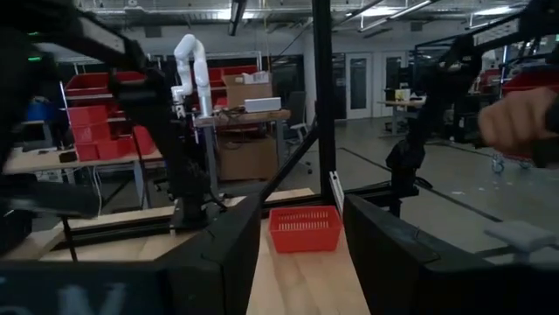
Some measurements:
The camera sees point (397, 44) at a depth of 5.2 m.
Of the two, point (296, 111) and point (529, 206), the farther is point (296, 111).
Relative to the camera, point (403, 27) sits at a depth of 5.1 m.
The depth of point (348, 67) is 5.2 m.
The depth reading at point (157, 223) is 0.7 m.
